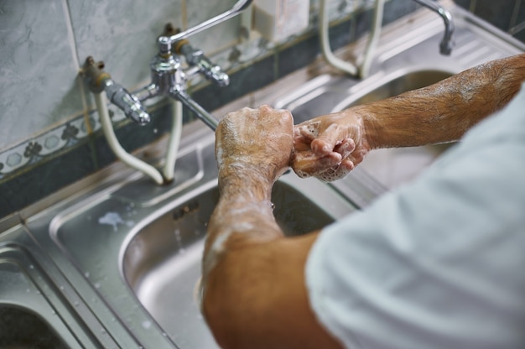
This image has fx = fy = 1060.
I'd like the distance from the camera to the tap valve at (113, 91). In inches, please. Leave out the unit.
58.1
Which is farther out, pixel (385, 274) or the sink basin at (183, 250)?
sink basin at (183, 250)
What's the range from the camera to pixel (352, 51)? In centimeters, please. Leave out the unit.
186.8
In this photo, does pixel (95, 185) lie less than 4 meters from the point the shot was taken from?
Yes.
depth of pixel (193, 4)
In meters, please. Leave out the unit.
1.565
